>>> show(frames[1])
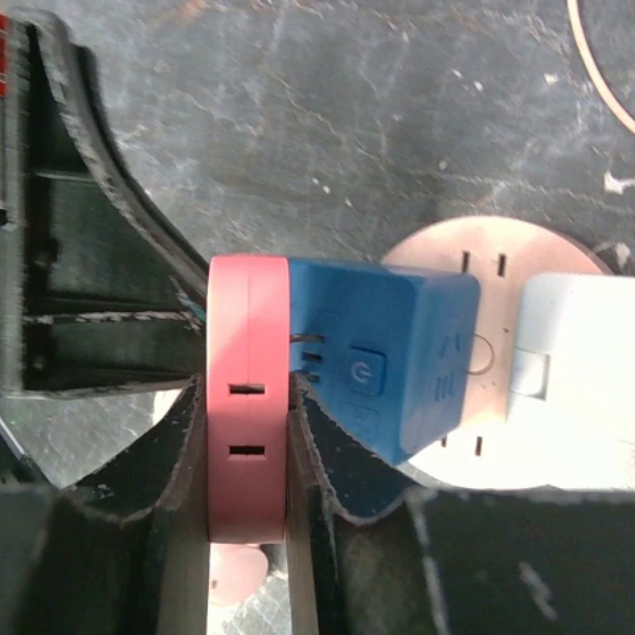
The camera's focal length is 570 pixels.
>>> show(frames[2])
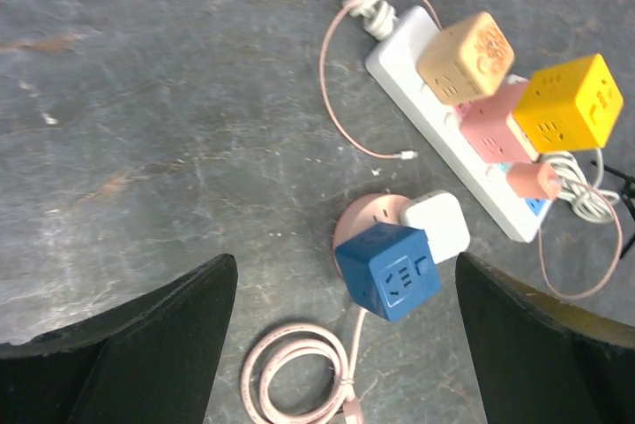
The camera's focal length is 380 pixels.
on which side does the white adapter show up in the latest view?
right
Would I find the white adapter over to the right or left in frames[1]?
right
